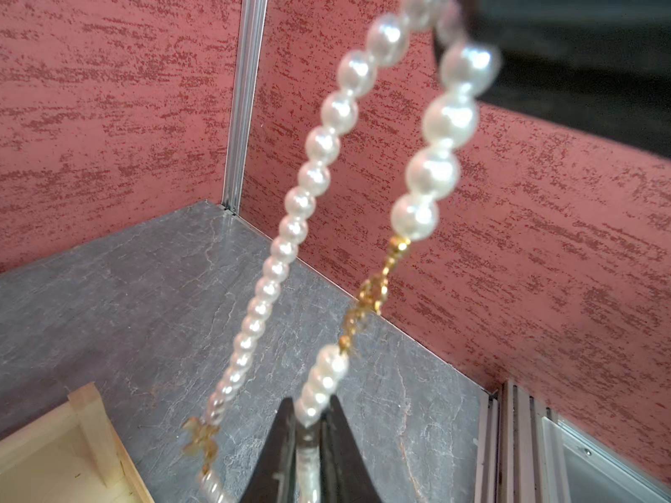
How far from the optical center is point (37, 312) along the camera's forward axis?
1.166 ft

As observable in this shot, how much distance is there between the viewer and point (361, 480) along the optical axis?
0.208ft

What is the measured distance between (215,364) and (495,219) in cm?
48.6

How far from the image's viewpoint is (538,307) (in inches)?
19.97

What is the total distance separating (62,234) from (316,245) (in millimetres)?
480

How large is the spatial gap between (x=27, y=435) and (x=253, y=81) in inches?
24.51

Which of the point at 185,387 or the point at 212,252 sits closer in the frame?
the point at 185,387

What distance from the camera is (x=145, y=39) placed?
0.40 m

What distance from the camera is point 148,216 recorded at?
22.13 inches

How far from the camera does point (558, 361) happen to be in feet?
1.73

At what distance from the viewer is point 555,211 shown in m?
0.45

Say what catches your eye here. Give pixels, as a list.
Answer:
- pearl necklace [320,143]

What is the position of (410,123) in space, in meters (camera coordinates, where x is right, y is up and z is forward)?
(0.124, 0.204, 0.491)

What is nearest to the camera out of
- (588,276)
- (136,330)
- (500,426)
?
(136,330)

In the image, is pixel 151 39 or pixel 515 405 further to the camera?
pixel 515 405

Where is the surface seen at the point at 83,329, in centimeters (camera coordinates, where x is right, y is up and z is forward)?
(-35.1, -10.2, 36.1)

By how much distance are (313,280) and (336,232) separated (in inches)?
4.62

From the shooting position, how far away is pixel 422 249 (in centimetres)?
56.1
